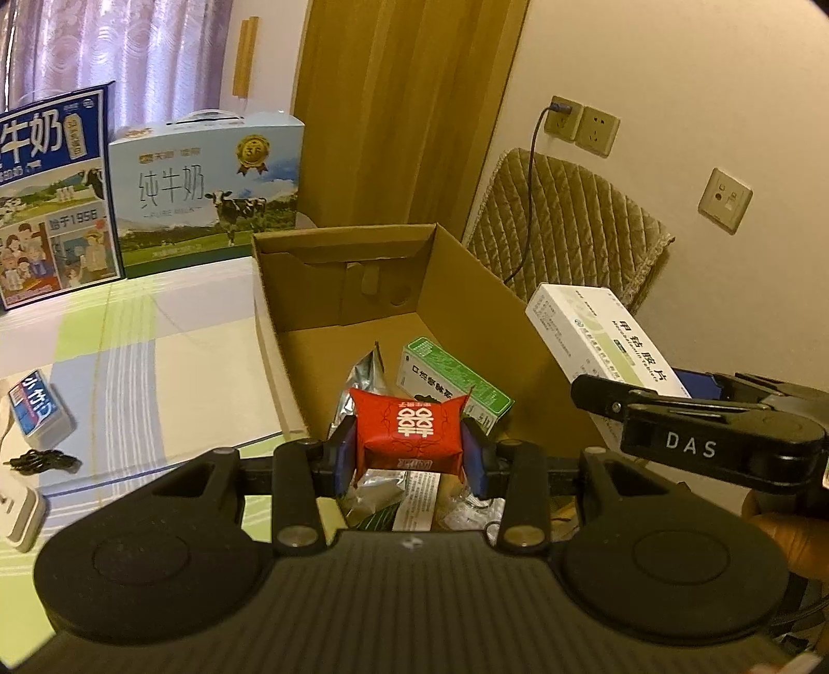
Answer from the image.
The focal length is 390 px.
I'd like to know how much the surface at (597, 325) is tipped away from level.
about 5°

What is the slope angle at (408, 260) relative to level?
about 86°

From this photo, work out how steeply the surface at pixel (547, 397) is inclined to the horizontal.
about 89°

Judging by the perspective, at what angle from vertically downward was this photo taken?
about 50°

